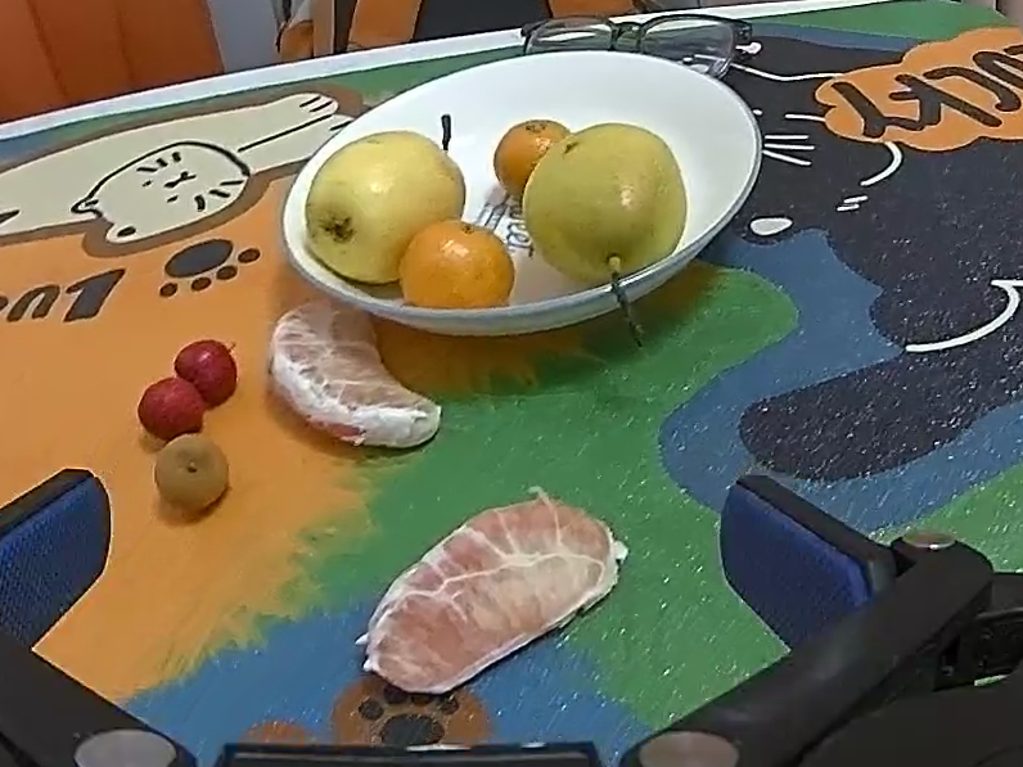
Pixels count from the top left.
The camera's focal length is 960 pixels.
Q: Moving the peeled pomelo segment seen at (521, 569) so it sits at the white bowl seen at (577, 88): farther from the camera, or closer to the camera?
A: farther
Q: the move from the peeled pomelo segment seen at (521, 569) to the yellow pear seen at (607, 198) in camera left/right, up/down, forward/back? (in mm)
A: right by 37 millimetres; up by 109 millimetres; forward by 68 millimetres
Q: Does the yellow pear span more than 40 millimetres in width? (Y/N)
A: Y
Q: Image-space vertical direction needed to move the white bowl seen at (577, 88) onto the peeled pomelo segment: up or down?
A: down
